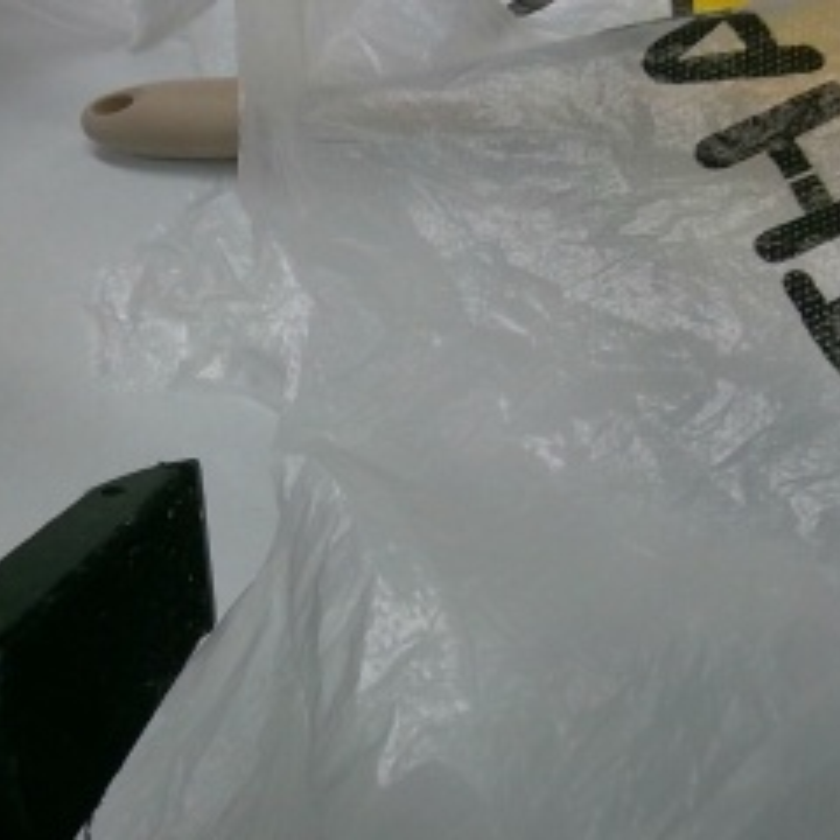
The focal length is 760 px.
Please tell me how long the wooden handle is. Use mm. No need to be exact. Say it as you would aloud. forty-four millimetres
